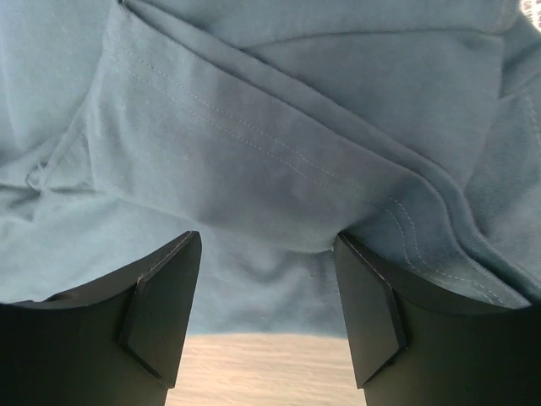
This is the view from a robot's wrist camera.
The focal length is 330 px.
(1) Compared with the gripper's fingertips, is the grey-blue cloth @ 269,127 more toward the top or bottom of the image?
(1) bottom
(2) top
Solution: (2) top
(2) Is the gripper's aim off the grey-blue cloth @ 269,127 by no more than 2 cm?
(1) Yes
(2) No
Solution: (2) No
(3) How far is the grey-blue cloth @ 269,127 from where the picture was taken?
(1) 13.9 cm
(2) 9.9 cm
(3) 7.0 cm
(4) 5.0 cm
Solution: (1) 13.9 cm
